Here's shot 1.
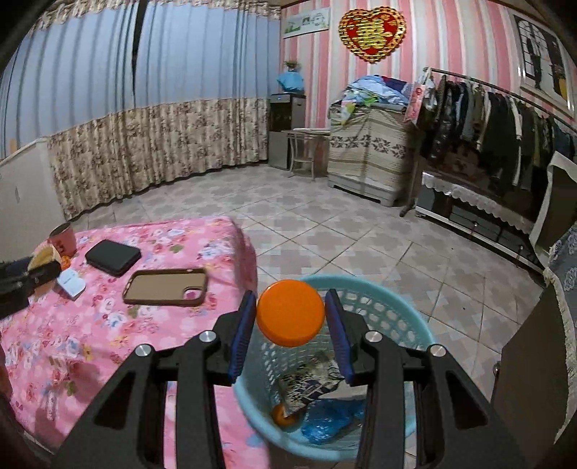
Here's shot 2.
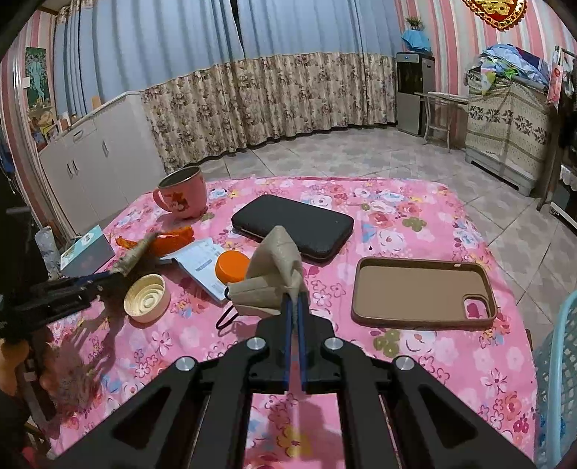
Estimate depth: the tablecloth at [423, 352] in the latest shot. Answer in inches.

around 5.6 inches

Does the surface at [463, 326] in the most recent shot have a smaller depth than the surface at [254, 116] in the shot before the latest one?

yes

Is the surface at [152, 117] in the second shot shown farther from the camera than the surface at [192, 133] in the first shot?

no

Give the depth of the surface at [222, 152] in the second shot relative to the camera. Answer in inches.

around 87.6 inches

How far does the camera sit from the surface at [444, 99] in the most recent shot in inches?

around 62.5 inches

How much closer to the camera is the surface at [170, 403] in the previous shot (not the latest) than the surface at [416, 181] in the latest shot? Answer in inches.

7.5 inches

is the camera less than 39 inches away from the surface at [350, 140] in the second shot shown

no

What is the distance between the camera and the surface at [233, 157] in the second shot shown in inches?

around 83.8 inches

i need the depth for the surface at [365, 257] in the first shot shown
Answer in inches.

around 47.3 inches

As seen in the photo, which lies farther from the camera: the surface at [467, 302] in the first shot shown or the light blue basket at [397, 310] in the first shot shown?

the surface at [467, 302] in the first shot shown

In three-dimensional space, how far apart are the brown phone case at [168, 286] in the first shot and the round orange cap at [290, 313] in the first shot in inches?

around 11.1 inches

